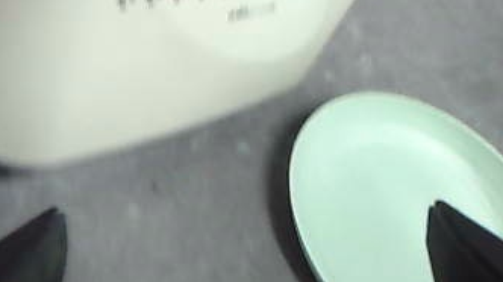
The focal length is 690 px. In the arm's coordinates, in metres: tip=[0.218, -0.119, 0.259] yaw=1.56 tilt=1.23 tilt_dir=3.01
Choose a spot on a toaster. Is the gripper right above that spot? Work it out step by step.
Toaster: pixel (94, 8)
Where the gripper would land: below the image
Gap right in the image ≈ -0.040 m
Gap up in the image ≈ 0.159 m
Image right, in the arm's axes = (cos(yaw), sin(yaw)) = (cos(1.56), sin(1.56)) = (0.011, 1.000)
Image up, in the arm's axes = (-sin(yaw), cos(yaw)) = (-1.000, 0.011)
Move = gap right × image right + gap up × image up = -0.040 × (0.011, 1.000) + 0.159 × (-1.000, 0.011) = (-0.159, -0.038) m
New position = tip + move = (0.218, -0.119) + (-0.159, -0.038) = (0.059, -0.157) m
Distance to move = √((-0.159)² + (-0.038)²) = 0.163 m
Lined up (within 0.02 m)? 0.163 ≥ 0.02, so no
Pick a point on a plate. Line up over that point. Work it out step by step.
Plate: pixel (378, 156)
Where the gripper would land: below the image
Gap right in the image ≈ 0.175 m
Gap up in the image ≈ 0.252 m
Image right, in the arm's axes = (cos(yaw), sin(yaw)) = (cos(1.56), sin(1.56)) = (0.011, 1.000)
Image up, in the arm's axes = (-sin(yaw), cos(yaw)) = (-1.000, 0.011)
Move = gap right × image right + gap up × image up = 0.175 × (0.011, 1.000) + 0.252 × (-1.000, 0.011) = (-0.250, 0.178) m
New position = tip + move = (0.218, -0.119) + (-0.250, 0.178) = (-0.032, 0.059) m
Distance to move = √((-0.250)² + 0.178²) = 0.307 m
Lined up before moving (within 0.02 m)? 0.307 ≥ 0.02, so no
